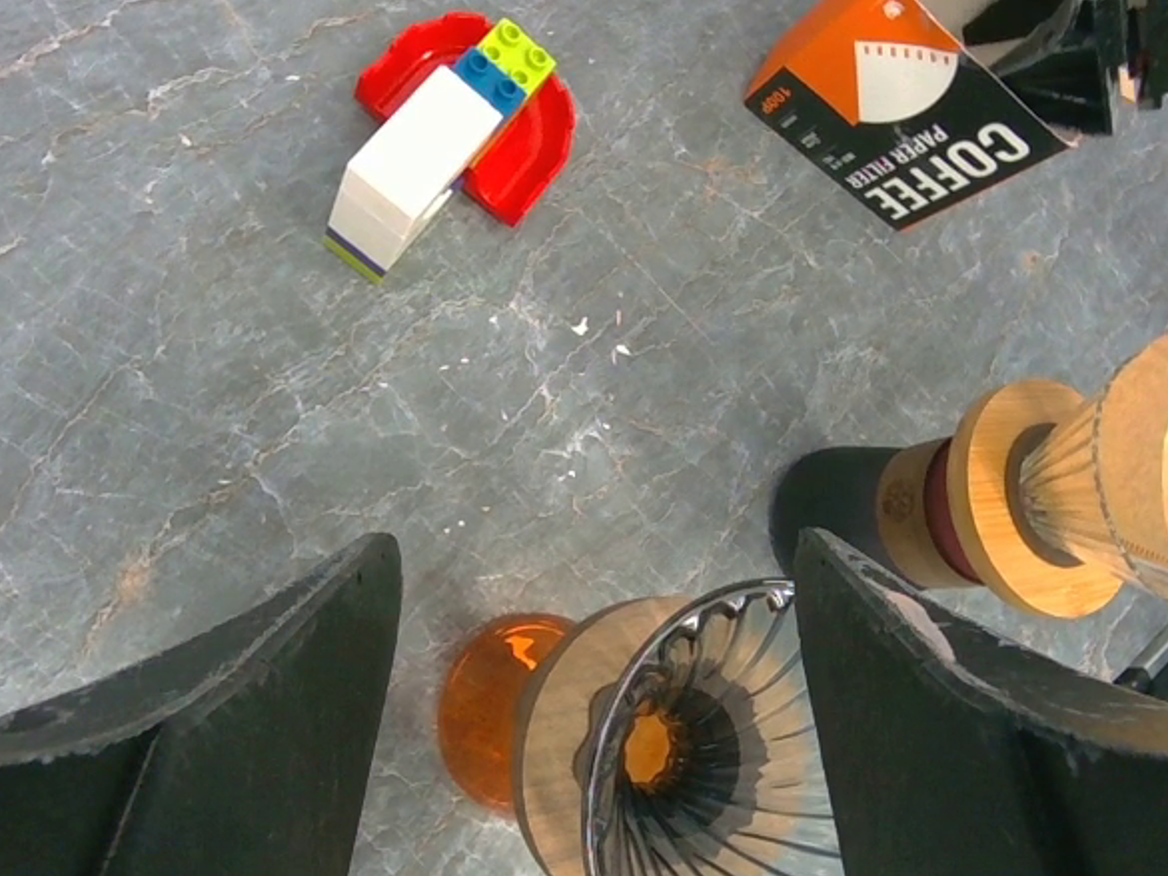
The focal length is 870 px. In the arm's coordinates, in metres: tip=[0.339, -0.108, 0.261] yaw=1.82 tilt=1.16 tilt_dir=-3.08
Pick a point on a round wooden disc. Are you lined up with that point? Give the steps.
Round wooden disc: pixel (587, 663)
Where the gripper would land if lowered straight down: (375, 612)
Error right in the image: about 0.043 m
Error up in the image: about -0.020 m
Image right, in the arm's axes = (cos(yaw), sin(yaw)) = (cos(1.82), sin(1.82)) = (-0.247, 0.969)
Image up, in the arm's axes = (-sin(yaw), cos(yaw)) = (-0.969, -0.247)
Move = error right * image right + error up * image up = 0.043 * (-0.247, 0.969) + (-0.020) * (-0.969, -0.247) = (0.009, 0.047) m
Goal = tip + move = (0.339, -0.108) + (0.009, 0.047) = (0.348, -0.061) m
Distance to move = sqrt(0.009^2 + 0.047^2) = 0.048 m
Lined up (within 0.02 m)? 0.048 >= 0.02, so no
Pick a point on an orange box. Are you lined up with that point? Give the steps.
Orange box: pixel (875, 94)
Where the gripper would land if lowered straight down: (375, 612)
Error right in the image: about 0.240 m
Error up in the image: about 0.274 m
Image right, in the arm's axes = (cos(yaw), sin(yaw)) = (cos(1.82), sin(1.82)) = (-0.247, 0.969)
Image up, in the arm's axes = (-sin(yaw), cos(yaw)) = (-0.969, -0.247)
Move = error right * image right + error up * image up = 0.240 * (-0.247, 0.969) + 0.274 * (-0.969, -0.247) = (-0.325, 0.165) m
Goal = tip + move = (0.339, -0.108) + (-0.325, 0.165) = (0.014, 0.057) m
Distance to move = sqrt((-0.325)^2 + 0.165^2) = 0.364 m
Lined up (within 0.02 m)? 0.364 >= 0.02, so no
